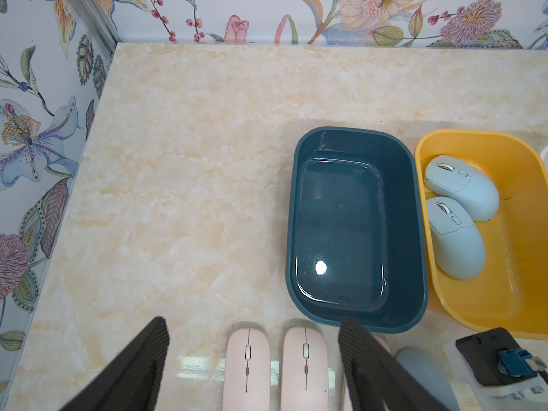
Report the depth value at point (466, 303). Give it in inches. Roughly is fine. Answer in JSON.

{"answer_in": 13}

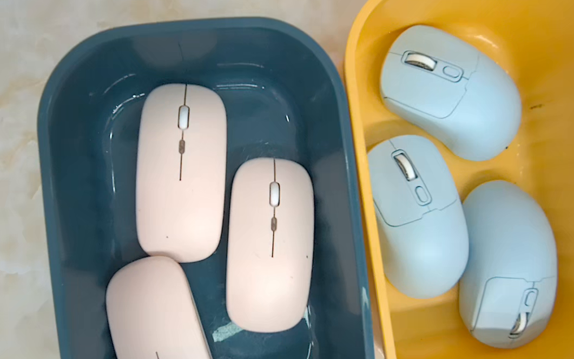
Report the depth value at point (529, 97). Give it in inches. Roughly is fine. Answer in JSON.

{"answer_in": 11}

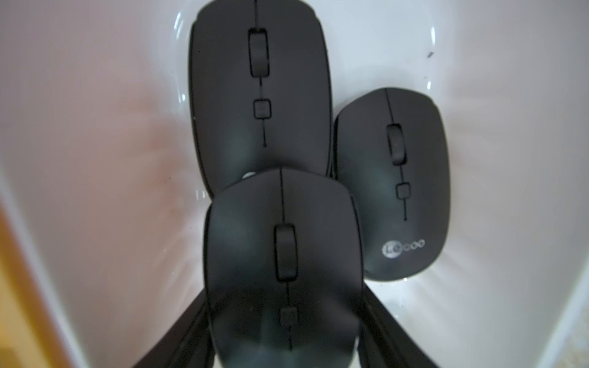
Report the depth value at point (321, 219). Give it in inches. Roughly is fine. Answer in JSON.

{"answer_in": 3}

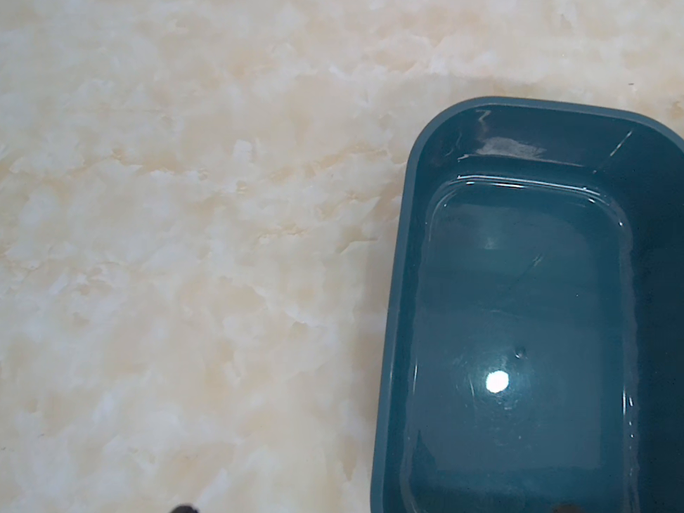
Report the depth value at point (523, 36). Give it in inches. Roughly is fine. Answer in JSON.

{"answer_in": 14}

